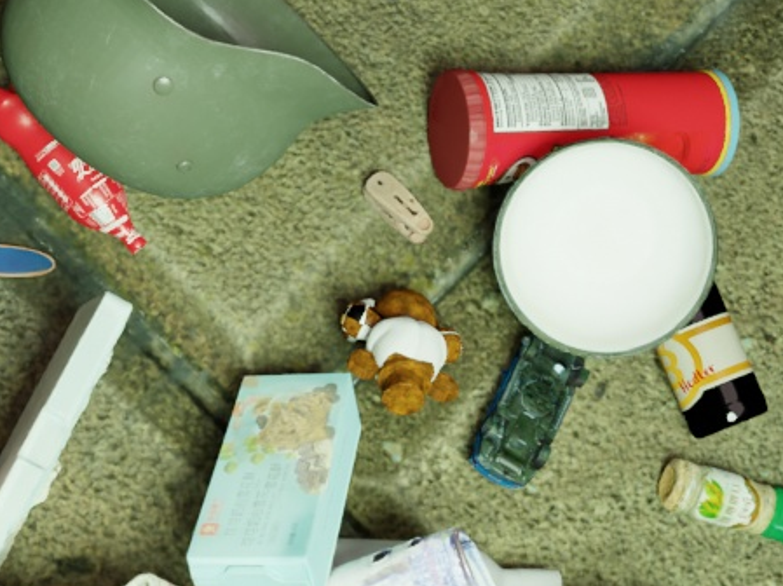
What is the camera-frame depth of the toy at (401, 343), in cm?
107.6
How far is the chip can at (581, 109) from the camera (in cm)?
117.2
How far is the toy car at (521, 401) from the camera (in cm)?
112.9
